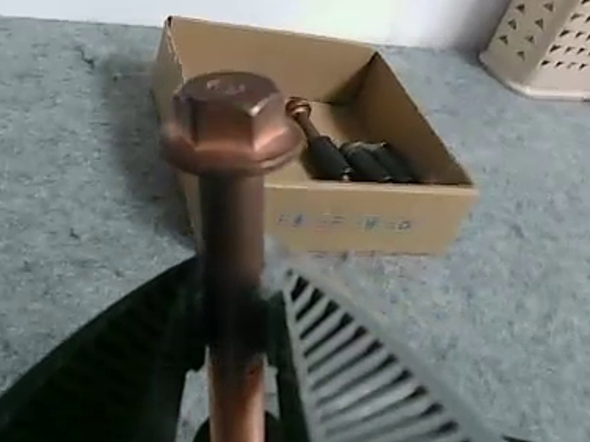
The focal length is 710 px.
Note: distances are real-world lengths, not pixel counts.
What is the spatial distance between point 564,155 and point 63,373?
0.54 metres

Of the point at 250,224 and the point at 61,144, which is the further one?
the point at 61,144

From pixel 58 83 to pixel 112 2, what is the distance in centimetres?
9.7

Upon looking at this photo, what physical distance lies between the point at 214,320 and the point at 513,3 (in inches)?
23.60

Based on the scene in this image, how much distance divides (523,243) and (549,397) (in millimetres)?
119

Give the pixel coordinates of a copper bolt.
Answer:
[228, 243]

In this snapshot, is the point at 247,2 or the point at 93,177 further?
the point at 247,2

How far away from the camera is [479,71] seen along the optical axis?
645mm

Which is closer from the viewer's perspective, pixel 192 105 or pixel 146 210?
pixel 192 105

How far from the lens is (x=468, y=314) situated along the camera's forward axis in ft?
1.29

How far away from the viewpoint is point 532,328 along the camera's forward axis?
1.320 ft

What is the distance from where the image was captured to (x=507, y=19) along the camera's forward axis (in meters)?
0.64

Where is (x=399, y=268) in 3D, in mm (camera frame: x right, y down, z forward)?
(58, 26, 401)

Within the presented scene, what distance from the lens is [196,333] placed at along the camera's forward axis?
4.60 inches

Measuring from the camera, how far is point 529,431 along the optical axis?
1.136 feet

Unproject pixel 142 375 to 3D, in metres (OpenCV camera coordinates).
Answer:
(-0.021, 0.021, 0.098)

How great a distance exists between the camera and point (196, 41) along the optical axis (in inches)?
17.20

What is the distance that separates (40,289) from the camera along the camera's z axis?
306 mm
